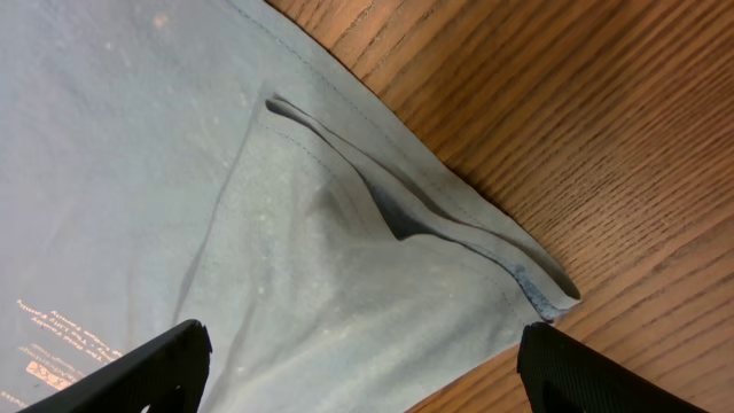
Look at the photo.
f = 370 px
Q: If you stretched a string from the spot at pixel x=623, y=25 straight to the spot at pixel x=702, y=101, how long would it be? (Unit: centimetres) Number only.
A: 4.1
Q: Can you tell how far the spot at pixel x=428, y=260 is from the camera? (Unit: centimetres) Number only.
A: 18.1
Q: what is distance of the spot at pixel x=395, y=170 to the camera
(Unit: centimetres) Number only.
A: 16.5
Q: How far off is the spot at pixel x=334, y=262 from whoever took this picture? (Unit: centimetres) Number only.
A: 19.1
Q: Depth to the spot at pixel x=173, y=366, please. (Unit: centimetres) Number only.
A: 7.8
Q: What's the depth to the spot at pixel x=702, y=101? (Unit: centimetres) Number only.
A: 13.3
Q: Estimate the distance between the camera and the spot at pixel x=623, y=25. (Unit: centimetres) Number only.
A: 12.8
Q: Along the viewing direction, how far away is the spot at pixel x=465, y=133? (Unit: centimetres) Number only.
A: 15.3
